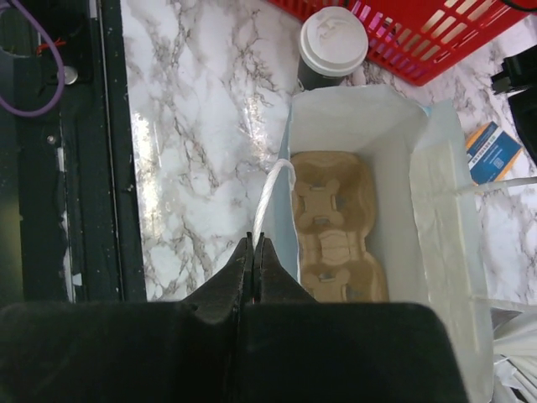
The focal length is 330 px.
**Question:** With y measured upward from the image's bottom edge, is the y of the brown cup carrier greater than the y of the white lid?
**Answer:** no

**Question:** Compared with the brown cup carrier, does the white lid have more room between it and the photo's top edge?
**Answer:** no

